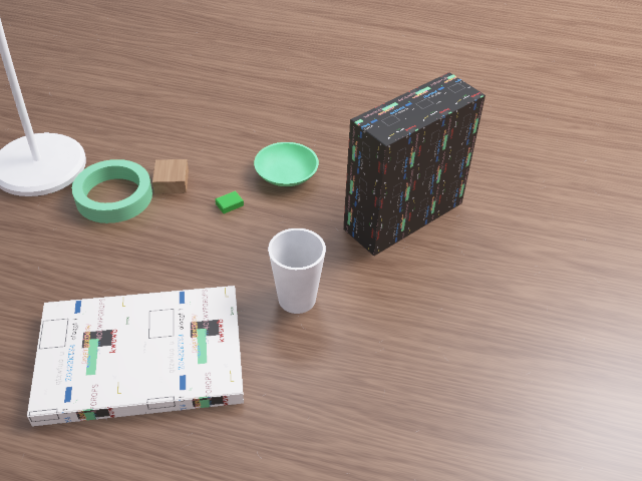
Does the spot at (36, 185) lie farther from the camera than the book at (136, 356)? Yes or no? -> Yes.
Would you say the block at (229, 202) lies more than 0.5 meters from where the camera is? Yes or no? -> Yes.
How far from the camera would you say the spot at (11, 114) is (m)? -> 1.159 meters.
depth of the bowl at (286, 163)
Measure in m. -> 1.087 meters.
From the camera, how far is the spot at (25, 97) (m)? -> 1.191 meters.
At what distance from the camera does the cup at (297, 281) appear (m)? -> 0.847 meters.
How do the spot at (635, 109) and the spot at (64, 398) compare, which is closer to the camera? -> The spot at (64, 398).
How far is the block at (229, 202) located from the cup at (297, 281) (m)? -> 0.218 meters.
